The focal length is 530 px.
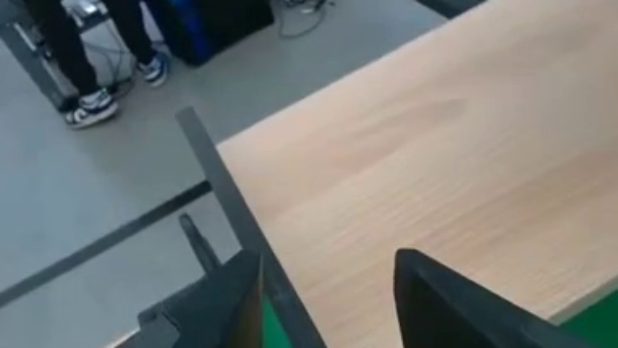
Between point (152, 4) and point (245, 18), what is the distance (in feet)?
1.424

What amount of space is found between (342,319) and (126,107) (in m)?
2.434

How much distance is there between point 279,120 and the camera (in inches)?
13.25

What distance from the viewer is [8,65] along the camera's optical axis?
3220 millimetres

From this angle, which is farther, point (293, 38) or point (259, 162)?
point (293, 38)

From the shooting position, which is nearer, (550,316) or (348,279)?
(550,316)

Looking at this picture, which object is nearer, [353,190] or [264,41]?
[353,190]

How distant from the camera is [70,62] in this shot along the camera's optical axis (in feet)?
7.377

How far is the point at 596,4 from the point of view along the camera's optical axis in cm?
33.0

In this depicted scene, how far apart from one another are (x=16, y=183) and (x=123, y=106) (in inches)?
23.57

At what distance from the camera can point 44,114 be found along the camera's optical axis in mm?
2664

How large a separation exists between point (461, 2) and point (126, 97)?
1600 mm

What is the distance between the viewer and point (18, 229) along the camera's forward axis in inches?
81.61

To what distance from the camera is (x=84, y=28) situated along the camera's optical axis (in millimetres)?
2700

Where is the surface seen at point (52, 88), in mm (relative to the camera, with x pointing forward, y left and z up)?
(2613, 1314, 438)

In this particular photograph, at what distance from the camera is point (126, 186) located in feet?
6.735

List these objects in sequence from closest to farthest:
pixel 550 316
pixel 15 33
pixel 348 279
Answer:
pixel 550 316 < pixel 348 279 < pixel 15 33

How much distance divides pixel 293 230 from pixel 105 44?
3030mm

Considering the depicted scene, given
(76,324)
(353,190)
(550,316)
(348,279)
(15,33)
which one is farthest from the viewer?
(15,33)

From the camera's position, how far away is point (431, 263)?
9.9cm

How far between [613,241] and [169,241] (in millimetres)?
1695

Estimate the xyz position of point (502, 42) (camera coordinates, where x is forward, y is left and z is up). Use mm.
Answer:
(328, -117, 80)

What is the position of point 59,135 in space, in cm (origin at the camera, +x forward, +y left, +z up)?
(248.2, 121.7, 18.9)
